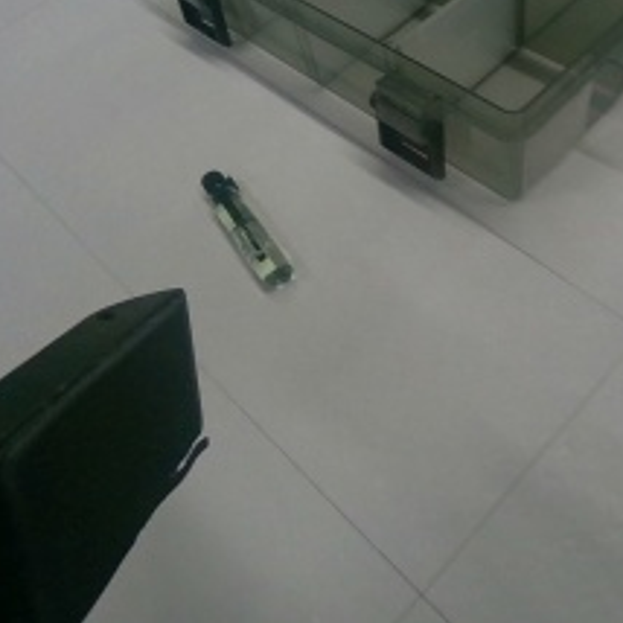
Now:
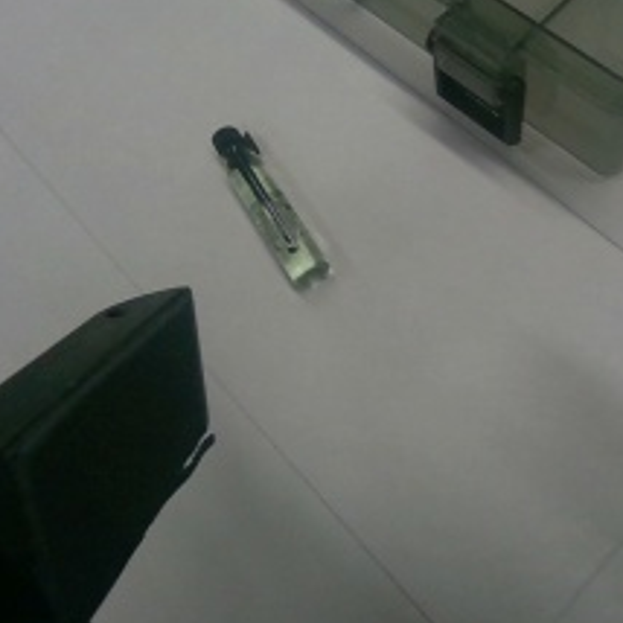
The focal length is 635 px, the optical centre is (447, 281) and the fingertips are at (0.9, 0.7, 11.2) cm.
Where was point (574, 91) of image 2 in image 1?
[479, 128]
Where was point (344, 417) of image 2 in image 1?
[301, 386]
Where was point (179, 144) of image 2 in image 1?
[172, 186]
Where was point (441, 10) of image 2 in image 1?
[380, 75]
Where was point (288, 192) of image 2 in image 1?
[261, 219]
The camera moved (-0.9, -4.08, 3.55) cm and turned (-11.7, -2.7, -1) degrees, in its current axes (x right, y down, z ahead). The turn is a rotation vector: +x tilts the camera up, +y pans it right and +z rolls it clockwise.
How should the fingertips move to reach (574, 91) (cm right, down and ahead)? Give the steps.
In image 1: (479, 128)
Lens distortion: small
Without the rotation = (479, 128) rotated by (11.7, 2.7, 1) degrees = (517, -18)
Parallax in y = -18 - 91 = -109 px
Pixels from centre = -18 - 281 = -299 px
Depth = (focal length * move down - pixels from centre * move ahead) / parallax = (635 * (-4.08) - (-299) * 3.55) / (-109) = (-2590.8 - (-1061.45)) / (-109) = -1529.35 / (-109) = 14.0 cm
Right of the camera = (x - centre x) * depth / focal length = (574 - 447) * 14.0 / 635 = 2.8 cm
Down from the camera = (y - centre y) * depth / focal length = (91 - 281) * 14.0 / 635 = -4.2 cm
Offset = (right, down, depth) - fingertips = (2.8, -4.2, 14.0) - (0.9, 0.7, 11.2) = (1.9, -4.9, 2.8) cm
Between the fingers? no
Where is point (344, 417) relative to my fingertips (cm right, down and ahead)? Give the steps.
In image 1: (301, 386)
Lens distortion: small
Without the rotation = (301, 386) rotated by (11.7, 2.7, 1) degrees = (333, 253)
Parallax in y = 253 - 417 = -164 px
Pixels from centre = 253 - 281 = -28 px
Depth = (focal length * move down - pixels from centre * move ahead) / parallax = (635 * (-4.08) - (-28) * 3.55) / (-164) = (-2590.8 - (-99.4)) / (-164) = -2491.4 / (-164) = 15.2 cm
Right of the camera = (x - centre x) * depth / focal length = (344 - 447) * 15.2 / 635 = -2.5 cm
Down from the camera = (y - centre y) * depth / focal length = (417 - 281) * 15.2 / 635 = 3.3 cm
Offset = (right, down, depth) - fingertips = (-2.5, 3.3, 15.2) - (0.9, 0.7, 11.2) = (-3.4, 2.6, 4.0) cm
Between the fingers? no
